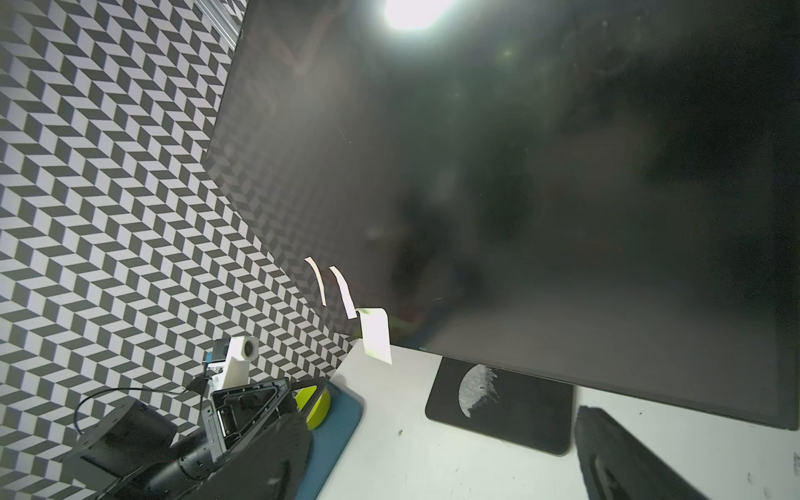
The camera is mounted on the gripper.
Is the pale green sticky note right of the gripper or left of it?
Left.
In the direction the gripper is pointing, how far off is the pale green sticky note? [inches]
Approximately 9.2 inches.
